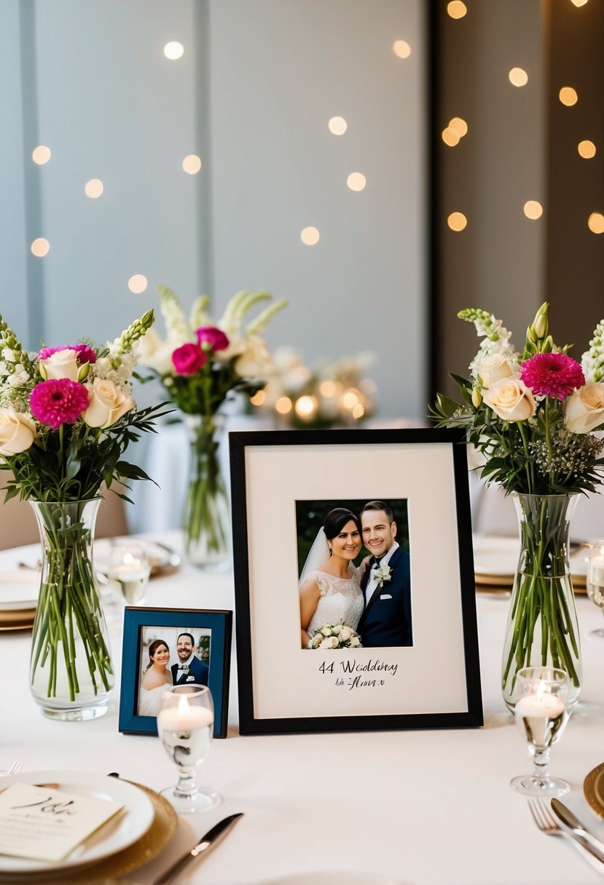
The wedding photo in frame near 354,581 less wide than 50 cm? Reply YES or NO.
YES
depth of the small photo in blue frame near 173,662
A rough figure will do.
126 cm
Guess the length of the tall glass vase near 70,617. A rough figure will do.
20 cm
